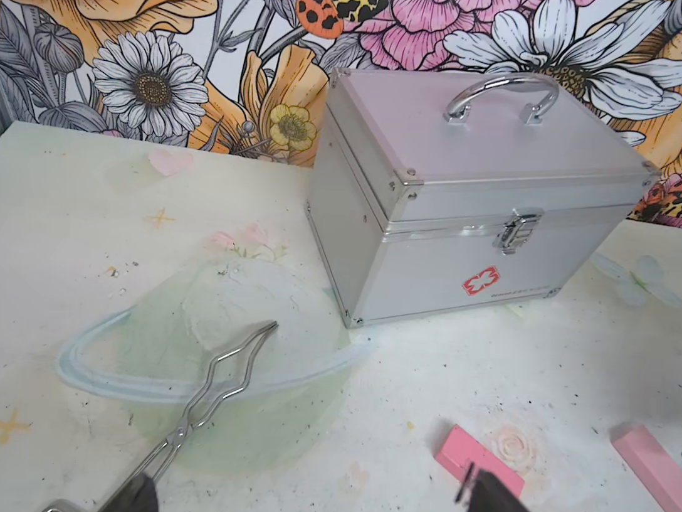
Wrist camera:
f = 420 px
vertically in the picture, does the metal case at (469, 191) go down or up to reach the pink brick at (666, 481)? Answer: Down
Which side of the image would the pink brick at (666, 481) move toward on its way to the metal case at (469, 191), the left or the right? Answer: Left
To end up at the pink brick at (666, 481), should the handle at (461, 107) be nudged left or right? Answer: Right
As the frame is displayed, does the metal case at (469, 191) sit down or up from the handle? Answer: Down
